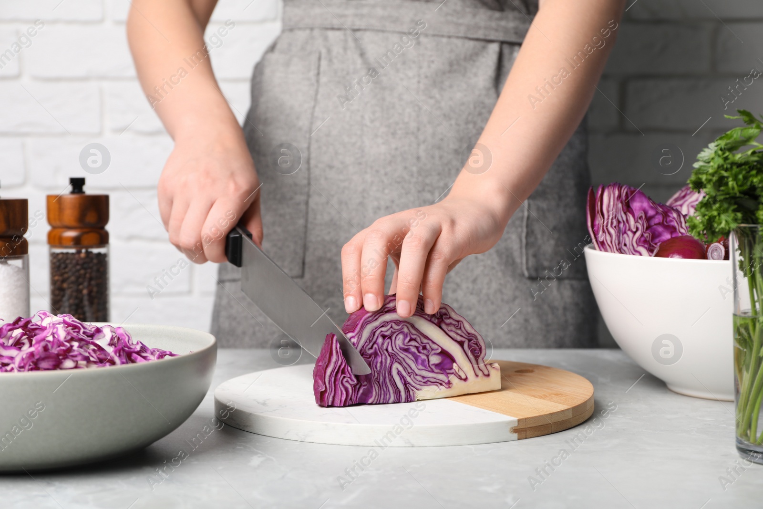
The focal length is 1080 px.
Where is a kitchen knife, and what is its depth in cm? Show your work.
Pixel: (284, 300)
Endpoints: (225, 239), (359, 373)
Size in pixels = sqrt((359 - 225)**2 + (373 - 239)**2) = 190 px
Physical size ~ 17.4 cm
Depth = focal length * physical size / size in pixels = 1080 * 17.4 / 190 = 98.9 cm
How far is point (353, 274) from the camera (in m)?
0.960
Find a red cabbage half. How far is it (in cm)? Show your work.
Pixel: (404, 358)
Endpoints: (313, 370), (484, 352)
Size in pixels = sqrt((484 - 313)**2 + (370 - 352)**2) = 172 px
Physical size ~ 15.4 cm
Depth = focal length * physical size / size in pixels = 1080 * 15.4 / 172 = 96.7 cm
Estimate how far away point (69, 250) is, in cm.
110.3
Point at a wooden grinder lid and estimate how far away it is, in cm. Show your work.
Pixel: (78, 217)
Endpoints: (76, 177), (78, 245)
Size in pixels = sqrt((78 - 76)**2 + (245 - 177)**2) = 68 px
Physical size ~ 6.9 cm
Depth = focal length * physical size / size in pixels = 1080 * 6.9 / 68 = 109.6 cm
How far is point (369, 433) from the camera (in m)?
0.864
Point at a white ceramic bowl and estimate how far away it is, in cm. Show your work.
Pixel: (670, 317)
Endpoints: (589, 245), (732, 380)
Size in pixels = sqrt((732 - 589)**2 + (380 - 245)**2) = 197 px
Physical size ~ 17.4 cm
Depth = focal length * physical size / size in pixels = 1080 * 17.4 / 197 = 95.4 cm
